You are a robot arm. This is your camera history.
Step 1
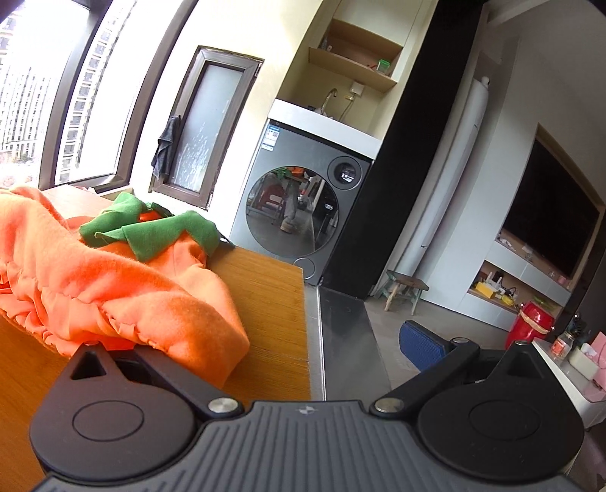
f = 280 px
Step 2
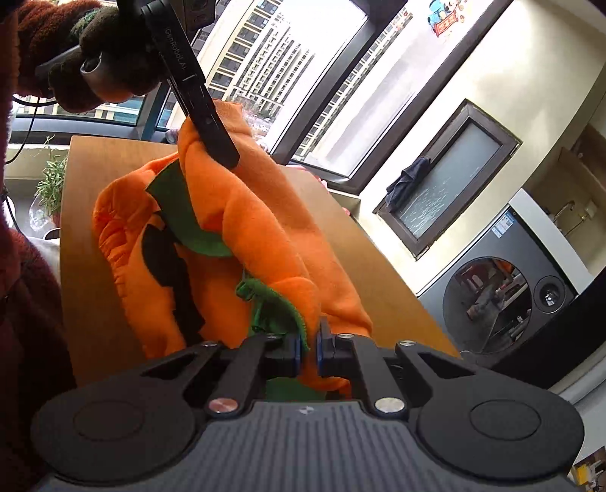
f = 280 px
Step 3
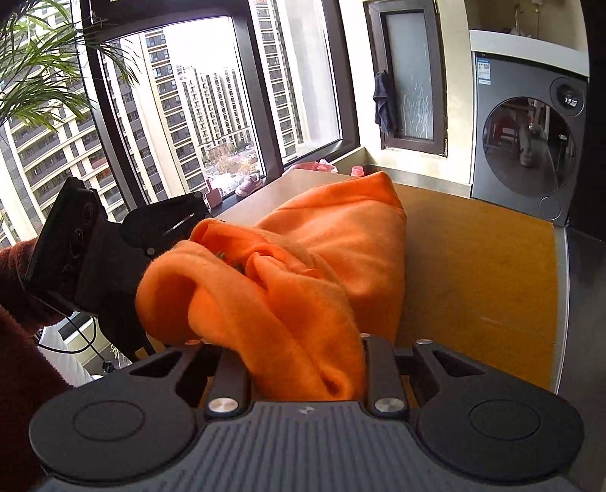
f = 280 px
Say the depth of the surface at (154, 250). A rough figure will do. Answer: about 0.2 m
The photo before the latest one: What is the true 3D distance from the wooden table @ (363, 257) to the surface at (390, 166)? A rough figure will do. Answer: about 1.4 m
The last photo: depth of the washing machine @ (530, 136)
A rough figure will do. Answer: about 0.9 m
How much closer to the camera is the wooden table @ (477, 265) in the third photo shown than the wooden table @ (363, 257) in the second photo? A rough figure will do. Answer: 0.2 m
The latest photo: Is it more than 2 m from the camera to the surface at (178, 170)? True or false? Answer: false
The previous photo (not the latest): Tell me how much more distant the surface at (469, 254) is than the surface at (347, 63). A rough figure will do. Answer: about 0.3 m
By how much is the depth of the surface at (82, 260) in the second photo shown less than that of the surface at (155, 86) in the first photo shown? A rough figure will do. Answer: 1.1 m
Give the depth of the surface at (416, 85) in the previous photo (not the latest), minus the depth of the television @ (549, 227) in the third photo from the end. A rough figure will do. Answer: -0.4 m
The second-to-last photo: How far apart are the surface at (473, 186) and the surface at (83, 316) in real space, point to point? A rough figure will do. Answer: about 1.7 m
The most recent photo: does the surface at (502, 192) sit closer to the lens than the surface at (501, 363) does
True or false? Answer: false
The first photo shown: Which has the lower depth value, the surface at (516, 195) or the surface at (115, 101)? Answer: the surface at (115, 101)
